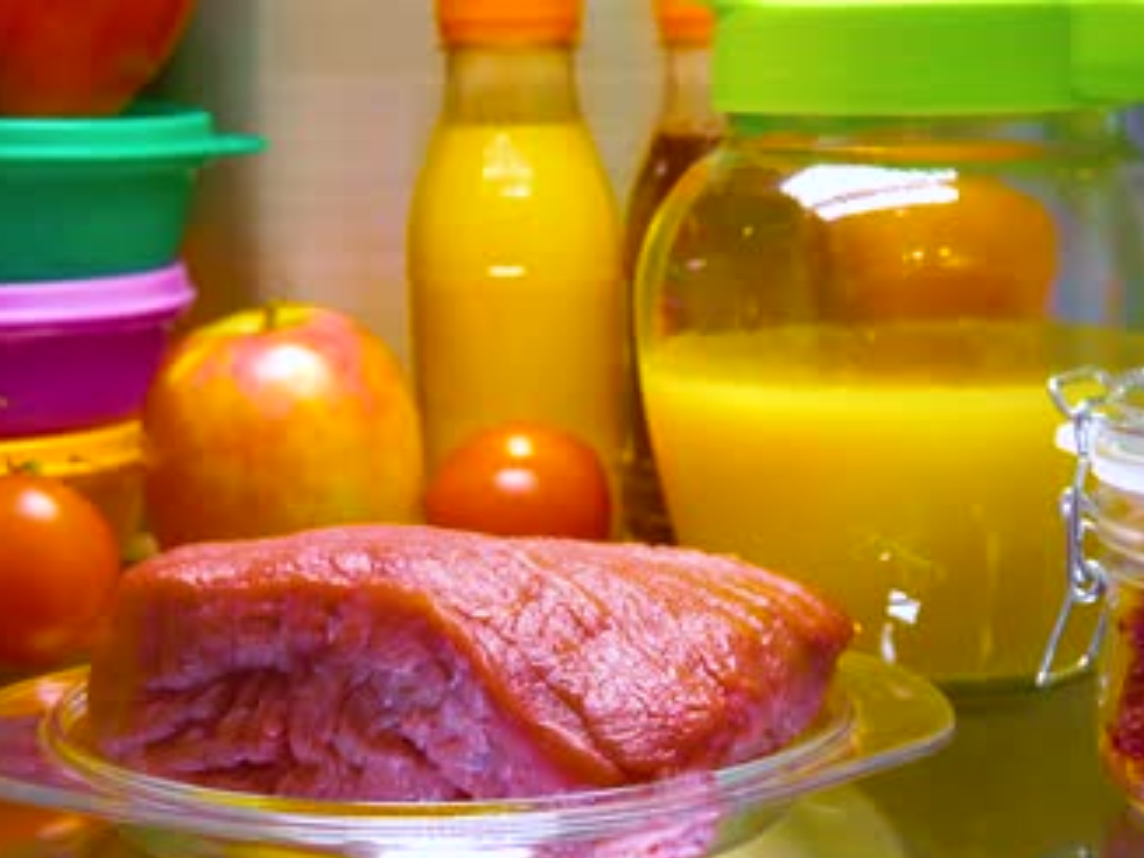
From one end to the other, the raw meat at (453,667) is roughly 167 mm.
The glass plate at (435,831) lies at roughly 870 mm from the camera.
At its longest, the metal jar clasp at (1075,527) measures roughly 71 mm.
